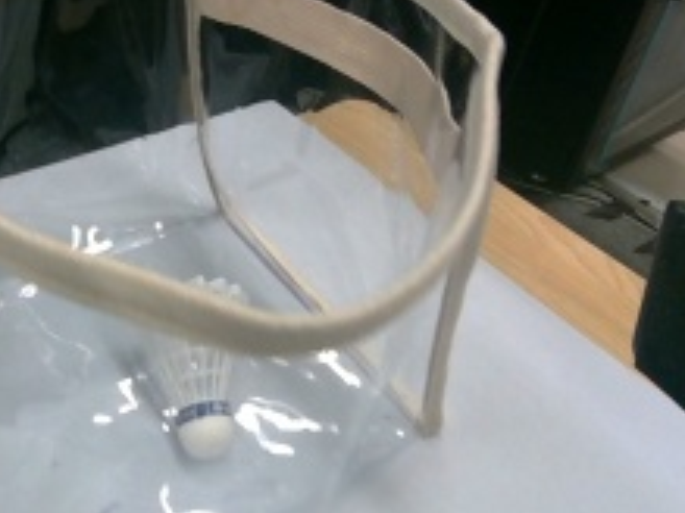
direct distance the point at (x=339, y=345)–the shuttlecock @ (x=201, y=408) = 23 centimetres
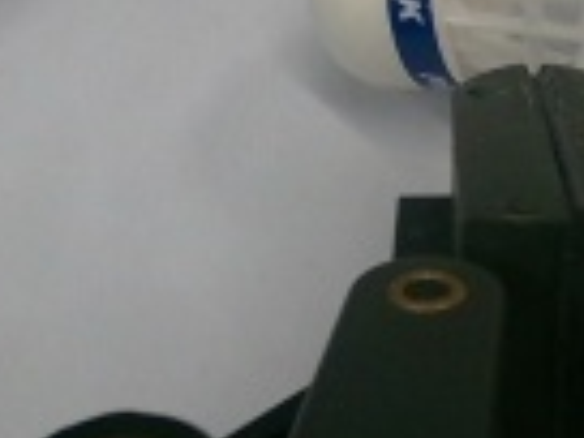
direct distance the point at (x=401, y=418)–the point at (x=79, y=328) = 8 centimetres
